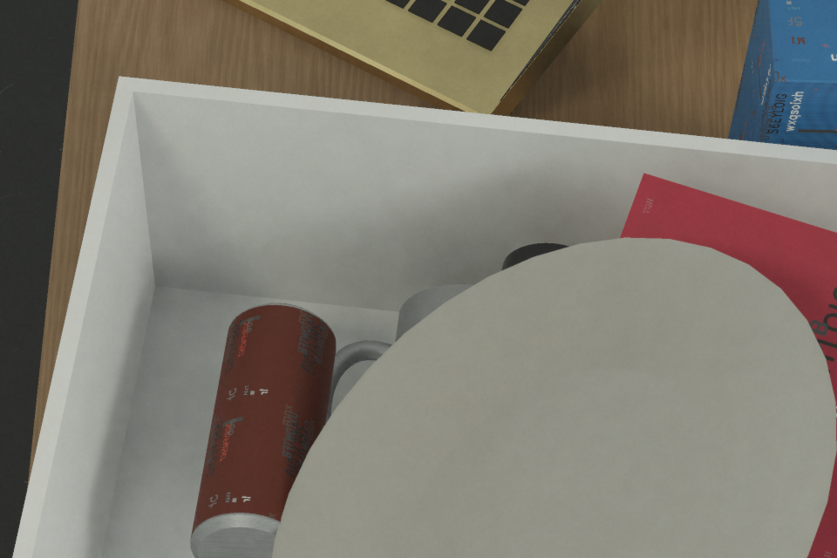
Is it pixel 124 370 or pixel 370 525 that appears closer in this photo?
pixel 370 525

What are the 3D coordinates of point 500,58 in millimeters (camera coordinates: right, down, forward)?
(45, -122, 1386)

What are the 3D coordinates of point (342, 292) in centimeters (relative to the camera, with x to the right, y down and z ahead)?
(-3.9, 0.7, 129.5)

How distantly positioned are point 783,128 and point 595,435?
195mm

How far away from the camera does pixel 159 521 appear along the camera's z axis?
1.23 metres

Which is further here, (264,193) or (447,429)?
(264,193)

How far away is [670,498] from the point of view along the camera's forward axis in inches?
40.66

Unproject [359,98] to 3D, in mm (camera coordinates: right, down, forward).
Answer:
(-33, -100, 1384)

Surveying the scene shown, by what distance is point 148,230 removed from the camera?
1.27 m

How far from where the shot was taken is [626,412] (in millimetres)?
1073

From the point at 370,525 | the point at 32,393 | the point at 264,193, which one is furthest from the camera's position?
the point at 32,393

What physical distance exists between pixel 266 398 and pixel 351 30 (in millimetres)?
308

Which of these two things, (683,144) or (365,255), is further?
(365,255)

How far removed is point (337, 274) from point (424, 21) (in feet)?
0.62

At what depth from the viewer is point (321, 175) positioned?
121.0 cm

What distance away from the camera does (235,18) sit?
141.2cm

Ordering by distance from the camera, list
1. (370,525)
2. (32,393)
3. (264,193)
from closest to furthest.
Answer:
1. (370,525)
2. (264,193)
3. (32,393)

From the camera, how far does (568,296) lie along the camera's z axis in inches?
43.93

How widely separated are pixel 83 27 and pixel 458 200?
301mm

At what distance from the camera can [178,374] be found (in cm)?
128.0

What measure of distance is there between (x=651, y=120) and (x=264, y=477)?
1.206 ft

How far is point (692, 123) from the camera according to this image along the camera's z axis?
54.35 inches

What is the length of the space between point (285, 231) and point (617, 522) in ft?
0.95
